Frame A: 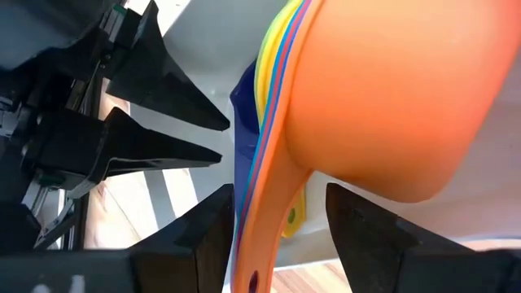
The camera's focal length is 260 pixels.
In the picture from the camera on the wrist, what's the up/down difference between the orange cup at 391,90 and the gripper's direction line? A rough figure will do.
Up: 5 cm
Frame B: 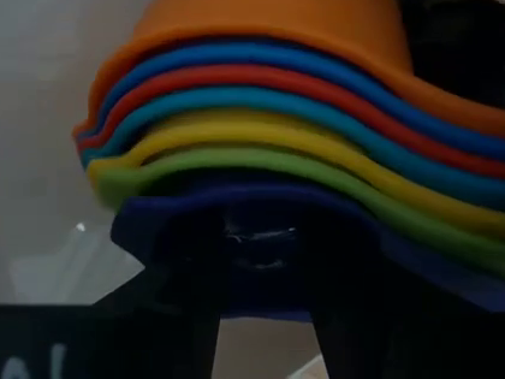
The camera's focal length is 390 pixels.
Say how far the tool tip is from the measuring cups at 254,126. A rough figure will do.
4 cm
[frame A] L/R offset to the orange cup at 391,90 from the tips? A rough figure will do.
Right: 3 cm
